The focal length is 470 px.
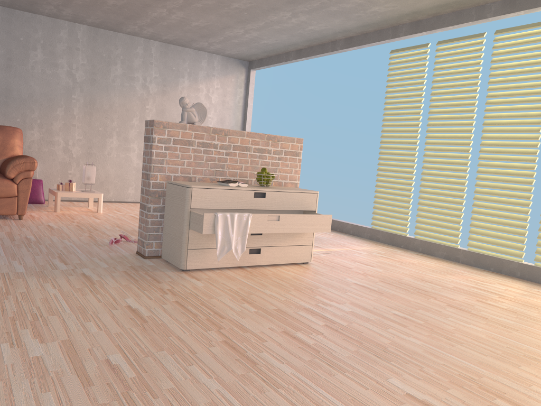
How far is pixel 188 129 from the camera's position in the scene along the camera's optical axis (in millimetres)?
3653

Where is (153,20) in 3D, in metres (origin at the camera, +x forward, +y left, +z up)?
(5.99, 1.50, 2.33)

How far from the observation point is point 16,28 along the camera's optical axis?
606 cm

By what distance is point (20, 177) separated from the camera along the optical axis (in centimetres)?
475

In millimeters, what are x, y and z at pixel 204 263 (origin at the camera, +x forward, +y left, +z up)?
(3362, 472, -430)

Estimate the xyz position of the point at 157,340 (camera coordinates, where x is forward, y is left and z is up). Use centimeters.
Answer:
(207, 50, -61)

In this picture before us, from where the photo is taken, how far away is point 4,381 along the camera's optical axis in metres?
1.60

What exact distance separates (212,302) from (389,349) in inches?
39.7

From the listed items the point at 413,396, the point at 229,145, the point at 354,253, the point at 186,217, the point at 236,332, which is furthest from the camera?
the point at 354,253

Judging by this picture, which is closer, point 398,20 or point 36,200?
point 398,20

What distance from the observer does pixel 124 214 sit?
5.89 meters

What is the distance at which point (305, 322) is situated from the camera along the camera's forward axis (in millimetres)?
2467

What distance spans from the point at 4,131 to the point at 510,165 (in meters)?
5.30

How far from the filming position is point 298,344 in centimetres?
216

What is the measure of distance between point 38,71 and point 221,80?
2.74m

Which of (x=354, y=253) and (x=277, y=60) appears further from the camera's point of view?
(x=277, y=60)

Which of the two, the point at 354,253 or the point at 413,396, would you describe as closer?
the point at 413,396

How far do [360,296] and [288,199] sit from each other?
1.00 meters

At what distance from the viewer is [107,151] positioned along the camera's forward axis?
6885mm

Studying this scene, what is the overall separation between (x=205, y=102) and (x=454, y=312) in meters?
5.72

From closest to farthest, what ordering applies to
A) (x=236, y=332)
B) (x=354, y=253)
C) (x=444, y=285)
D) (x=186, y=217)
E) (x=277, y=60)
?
1. (x=236, y=332)
2. (x=186, y=217)
3. (x=444, y=285)
4. (x=354, y=253)
5. (x=277, y=60)

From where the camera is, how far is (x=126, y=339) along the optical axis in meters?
2.05

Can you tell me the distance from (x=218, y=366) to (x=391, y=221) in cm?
386
